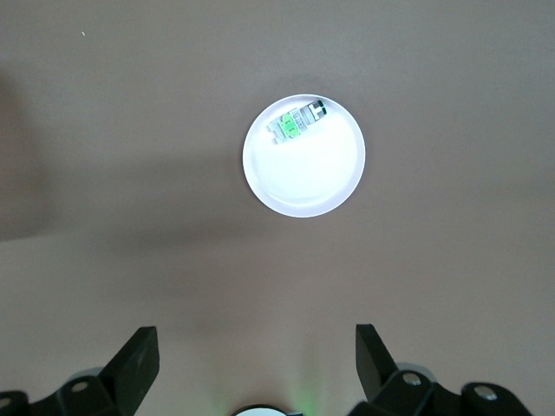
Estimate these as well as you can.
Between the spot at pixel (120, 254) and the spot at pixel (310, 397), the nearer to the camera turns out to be the spot at pixel (120, 254).
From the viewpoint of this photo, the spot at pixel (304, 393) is twenty-six inches away.
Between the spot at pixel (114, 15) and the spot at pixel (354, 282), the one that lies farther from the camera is the spot at pixel (354, 282).
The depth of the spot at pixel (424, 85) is twenty inches.
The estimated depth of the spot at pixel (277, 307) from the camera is twenty-three inches.
